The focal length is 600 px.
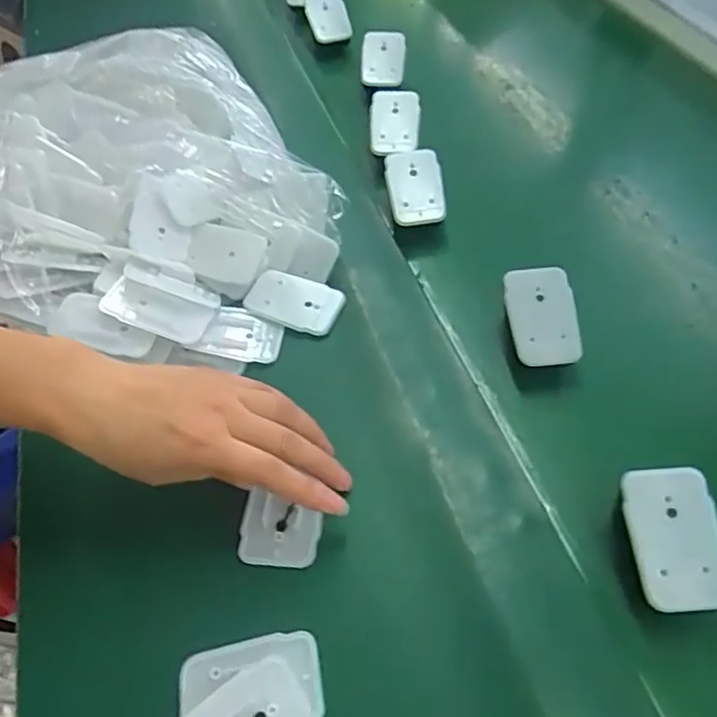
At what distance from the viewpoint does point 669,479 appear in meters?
0.315

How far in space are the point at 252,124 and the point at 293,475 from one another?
12.19 inches

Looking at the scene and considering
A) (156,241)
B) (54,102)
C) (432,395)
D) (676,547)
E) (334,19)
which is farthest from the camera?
(334,19)

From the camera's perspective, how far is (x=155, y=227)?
1.488ft

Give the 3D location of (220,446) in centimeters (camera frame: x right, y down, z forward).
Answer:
(-7.2, 4.6, 31.4)

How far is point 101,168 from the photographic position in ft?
1.535

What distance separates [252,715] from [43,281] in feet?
1.031

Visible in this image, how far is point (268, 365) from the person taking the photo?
0.427m

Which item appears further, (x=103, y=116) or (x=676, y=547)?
(x=103, y=116)

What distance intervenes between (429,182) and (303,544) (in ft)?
0.987

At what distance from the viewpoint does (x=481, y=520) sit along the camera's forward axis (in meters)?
0.351

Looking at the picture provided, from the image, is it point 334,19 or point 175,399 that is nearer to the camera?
point 175,399

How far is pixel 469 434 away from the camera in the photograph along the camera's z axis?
1.256ft

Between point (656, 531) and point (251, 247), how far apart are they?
33.0 centimetres

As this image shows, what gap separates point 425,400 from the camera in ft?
1.321

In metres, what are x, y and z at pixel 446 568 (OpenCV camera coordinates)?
(0.051, 0.121, 0.348)

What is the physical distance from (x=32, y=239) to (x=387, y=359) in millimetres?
271

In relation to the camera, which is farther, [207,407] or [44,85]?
[44,85]

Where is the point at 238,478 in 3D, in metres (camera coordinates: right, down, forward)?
(-0.063, 0.063, 0.319)

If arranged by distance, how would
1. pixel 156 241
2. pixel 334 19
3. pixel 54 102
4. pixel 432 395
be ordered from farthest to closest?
pixel 334 19, pixel 54 102, pixel 156 241, pixel 432 395

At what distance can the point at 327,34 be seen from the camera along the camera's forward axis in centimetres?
66.3

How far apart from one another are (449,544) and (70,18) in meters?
1.071

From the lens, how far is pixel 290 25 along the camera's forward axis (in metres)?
0.738
